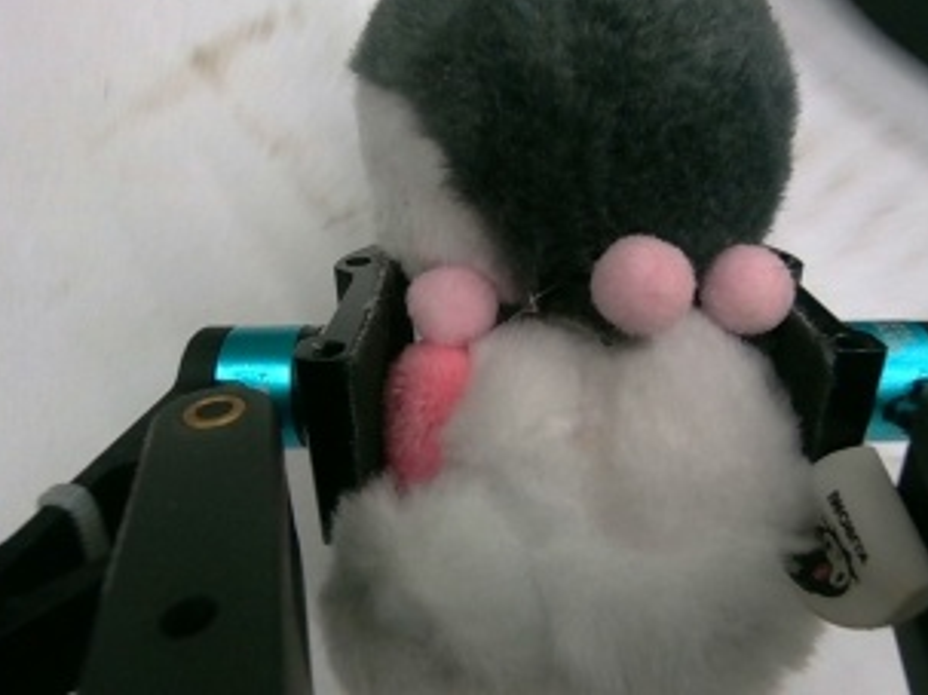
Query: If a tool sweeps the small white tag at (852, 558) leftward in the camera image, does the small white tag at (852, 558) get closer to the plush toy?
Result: Yes.
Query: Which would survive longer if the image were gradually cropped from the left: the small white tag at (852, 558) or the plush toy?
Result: The small white tag.
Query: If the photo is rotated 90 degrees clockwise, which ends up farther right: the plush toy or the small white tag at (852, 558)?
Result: The plush toy.
